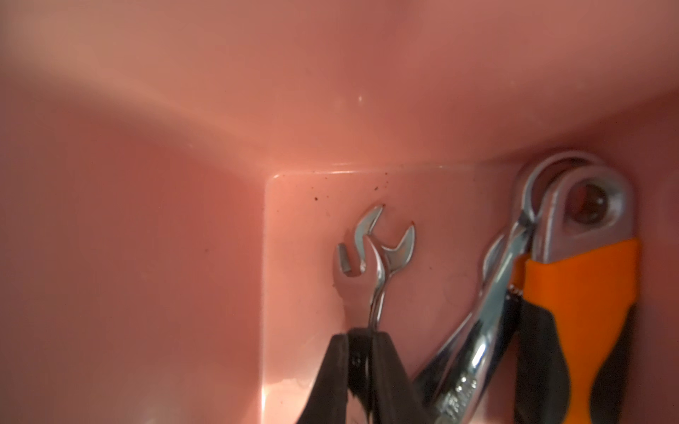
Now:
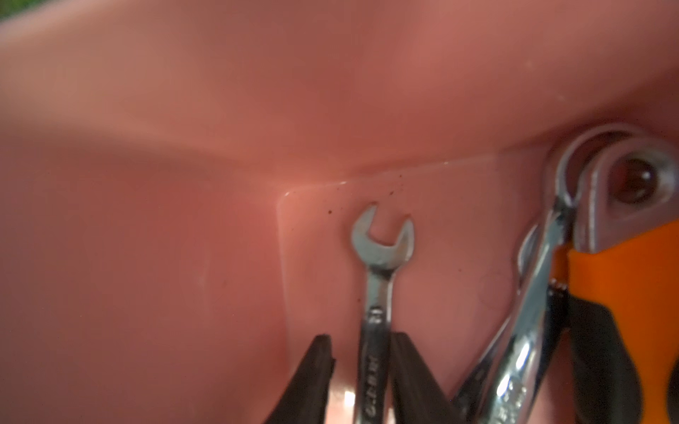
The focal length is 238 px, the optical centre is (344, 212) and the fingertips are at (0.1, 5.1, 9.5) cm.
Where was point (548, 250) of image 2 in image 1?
[510, 259]
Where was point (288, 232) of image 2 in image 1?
[273, 213]
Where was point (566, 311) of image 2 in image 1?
[519, 315]
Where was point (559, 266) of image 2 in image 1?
[517, 273]
